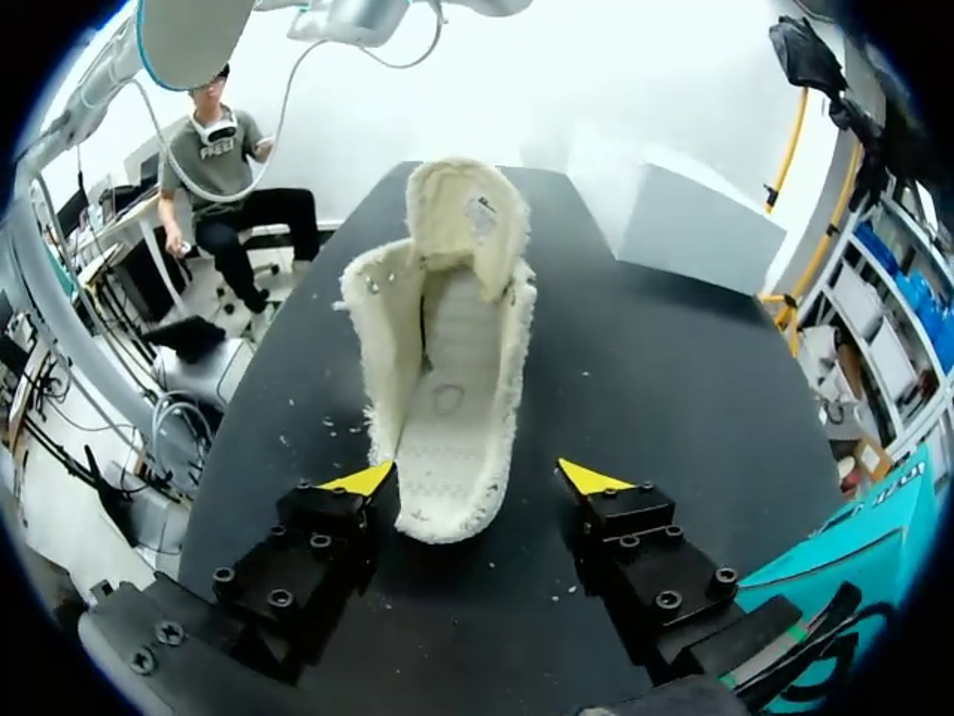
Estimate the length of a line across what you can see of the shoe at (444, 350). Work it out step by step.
Actual size ≈ 8.6 cm
Endpoints: (358, 338), (525, 362)
Size in the image = √((525 - 358)² + (362 - 338)²) = 169 px
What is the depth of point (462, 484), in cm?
17.2
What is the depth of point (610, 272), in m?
0.352
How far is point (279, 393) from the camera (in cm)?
20.9
